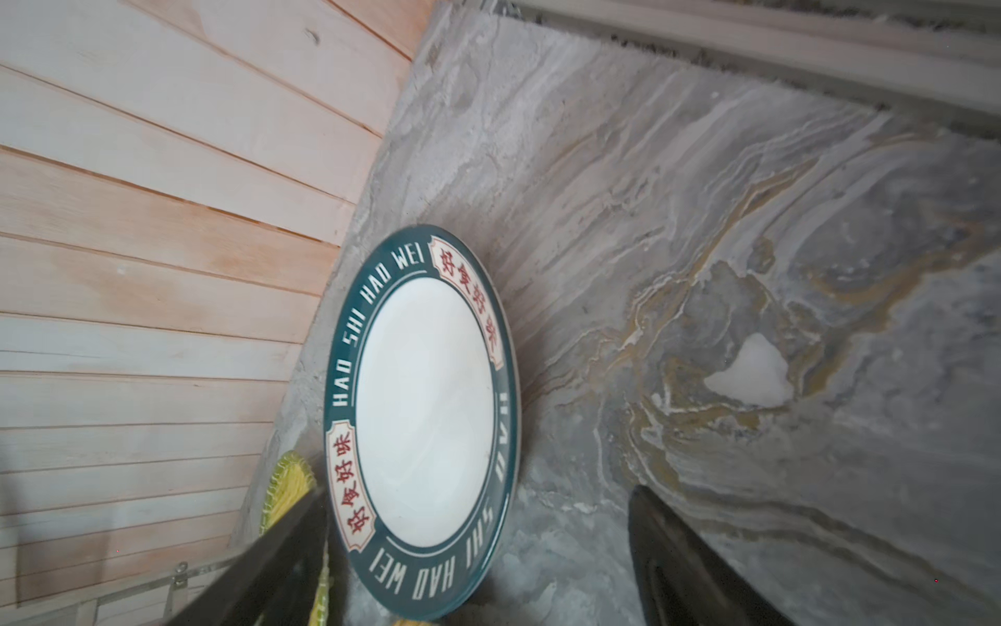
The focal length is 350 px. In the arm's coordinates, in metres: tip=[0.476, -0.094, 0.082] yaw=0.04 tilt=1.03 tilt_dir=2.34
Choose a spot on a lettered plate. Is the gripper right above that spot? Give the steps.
Lettered plate: at (422, 409)
Where the gripper would land: (482, 508)
Offset right in the picture ≈ -0.130 m
Offset up in the picture ≈ 0.019 m
Picture right, in the arm's axes = (cos(yaw), sin(yaw)) = (cos(0.04), sin(0.04)) = (0.999, 0.040)
Picture up, in the arm's axes = (-sin(yaw), cos(yaw)) = (-0.040, 0.999)
Move = offset right · picture right + offset up · picture up = -0.130 · (0.999, 0.040) + 0.019 · (-0.040, 0.999) = (-0.131, 0.014) m
Target = tip + move = (0.476, -0.094) + (-0.131, 0.014) = (0.345, -0.080) m
Distance to move = √((-0.131)² + 0.014²) = 0.132 m
Lined up (within 0.02 m)? 0.132 ≥ 0.02, so no
